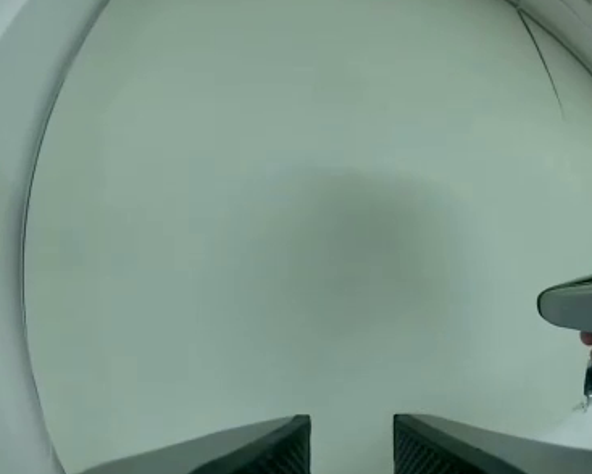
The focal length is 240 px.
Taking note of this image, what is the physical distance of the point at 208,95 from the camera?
49.1 centimetres

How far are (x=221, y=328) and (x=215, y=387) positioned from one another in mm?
111

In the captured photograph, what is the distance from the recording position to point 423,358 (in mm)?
407

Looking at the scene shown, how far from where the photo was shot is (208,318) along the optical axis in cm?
40.4

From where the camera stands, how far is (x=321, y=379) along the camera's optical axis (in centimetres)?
38.9

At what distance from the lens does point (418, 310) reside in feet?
1.405

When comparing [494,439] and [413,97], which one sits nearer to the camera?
[494,439]

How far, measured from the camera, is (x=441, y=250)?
1.507 ft

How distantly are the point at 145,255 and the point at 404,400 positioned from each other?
0.573 m

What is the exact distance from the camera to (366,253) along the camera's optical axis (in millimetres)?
444

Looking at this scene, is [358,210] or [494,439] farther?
[358,210]

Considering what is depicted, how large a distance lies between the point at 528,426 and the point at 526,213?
0.655 m

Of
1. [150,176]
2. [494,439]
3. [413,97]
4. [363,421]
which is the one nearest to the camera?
[494,439]

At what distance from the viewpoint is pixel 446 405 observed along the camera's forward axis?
1.258 feet

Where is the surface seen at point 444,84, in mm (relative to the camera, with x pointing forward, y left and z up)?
(561, -369, 437)

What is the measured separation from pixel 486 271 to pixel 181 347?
0.664 metres

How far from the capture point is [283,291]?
42.1 cm

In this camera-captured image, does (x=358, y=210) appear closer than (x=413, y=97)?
Yes

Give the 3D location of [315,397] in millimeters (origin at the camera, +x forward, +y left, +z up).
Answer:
(380, -27, -291)

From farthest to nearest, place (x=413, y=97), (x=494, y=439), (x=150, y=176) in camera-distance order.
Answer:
1. (x=413, y=97)
2. (x=150, y=176)
3. (x=494, y=439)

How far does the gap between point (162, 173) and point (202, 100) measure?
168 millimetres

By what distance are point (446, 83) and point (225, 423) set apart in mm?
955

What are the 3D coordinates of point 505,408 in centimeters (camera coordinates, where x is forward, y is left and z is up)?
(38.3, -55.0, -43.2)
